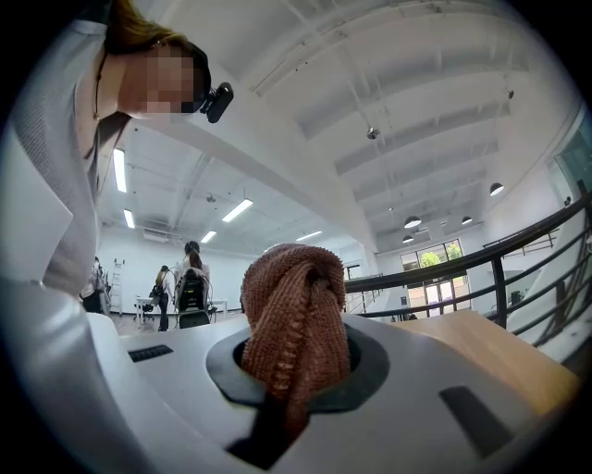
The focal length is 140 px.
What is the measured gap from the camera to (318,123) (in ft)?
7.420

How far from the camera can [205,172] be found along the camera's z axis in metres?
2.897

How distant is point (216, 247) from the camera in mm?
6621

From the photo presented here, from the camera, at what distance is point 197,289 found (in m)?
1.180

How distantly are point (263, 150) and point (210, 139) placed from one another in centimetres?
58.6

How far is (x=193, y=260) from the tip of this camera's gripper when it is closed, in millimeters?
1608

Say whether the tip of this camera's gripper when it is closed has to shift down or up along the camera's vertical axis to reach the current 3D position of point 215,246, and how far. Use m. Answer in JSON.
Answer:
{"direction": "down", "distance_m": 0.358}

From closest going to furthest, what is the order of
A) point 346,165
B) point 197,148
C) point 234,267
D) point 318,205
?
point 197,148 → point 318,205 → point 346,165 → point 234,267

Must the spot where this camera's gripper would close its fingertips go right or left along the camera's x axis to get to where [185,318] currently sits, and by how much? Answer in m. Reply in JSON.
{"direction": "left", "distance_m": 1.058}

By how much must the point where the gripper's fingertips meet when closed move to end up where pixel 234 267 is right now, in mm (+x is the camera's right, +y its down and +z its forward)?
(-3406, 1444, 6827)

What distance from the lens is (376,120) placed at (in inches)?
82.70

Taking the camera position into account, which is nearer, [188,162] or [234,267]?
[188,162]

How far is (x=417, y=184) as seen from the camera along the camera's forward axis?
3889mm

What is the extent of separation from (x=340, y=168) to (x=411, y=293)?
706.0cm

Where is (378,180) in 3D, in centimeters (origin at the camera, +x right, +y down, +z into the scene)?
(254.3, -187.7, 393.5)

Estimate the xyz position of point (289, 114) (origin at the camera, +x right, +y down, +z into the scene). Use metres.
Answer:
(-0.183, -2.251, 2.038)

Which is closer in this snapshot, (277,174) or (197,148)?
(197,148)

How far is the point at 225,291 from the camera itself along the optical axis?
6208mm

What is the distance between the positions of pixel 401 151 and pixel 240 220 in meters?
5.896

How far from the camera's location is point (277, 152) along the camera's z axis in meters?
1.605

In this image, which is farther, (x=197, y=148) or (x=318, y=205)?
(x=318, y=205)

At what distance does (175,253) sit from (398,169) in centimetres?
900.2

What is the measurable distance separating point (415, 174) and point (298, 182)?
4.256 meters

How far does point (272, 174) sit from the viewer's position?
1.489 m

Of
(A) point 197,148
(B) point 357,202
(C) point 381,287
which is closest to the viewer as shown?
(C) point 381,287

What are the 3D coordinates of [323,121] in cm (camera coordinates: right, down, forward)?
(46.5, -225.8, 221.9)

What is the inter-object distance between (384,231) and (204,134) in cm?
799.1
